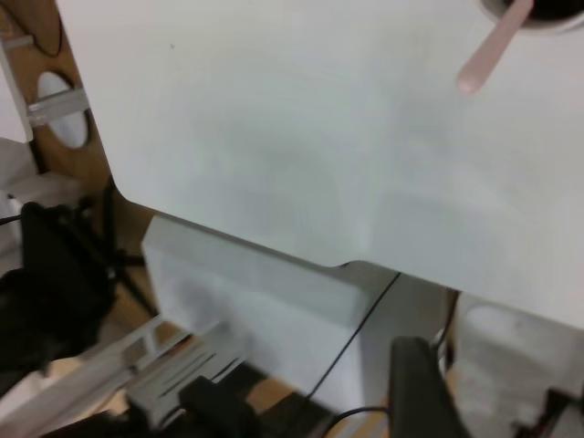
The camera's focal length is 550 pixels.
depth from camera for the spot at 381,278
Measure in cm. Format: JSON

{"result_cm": 99.3}

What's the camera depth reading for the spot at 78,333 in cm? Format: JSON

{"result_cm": 195.6}

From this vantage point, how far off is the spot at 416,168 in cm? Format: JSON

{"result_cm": 49.9}

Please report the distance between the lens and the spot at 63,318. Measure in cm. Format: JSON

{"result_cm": 195.1}

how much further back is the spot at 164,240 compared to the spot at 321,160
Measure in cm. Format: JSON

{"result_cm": 74.9}

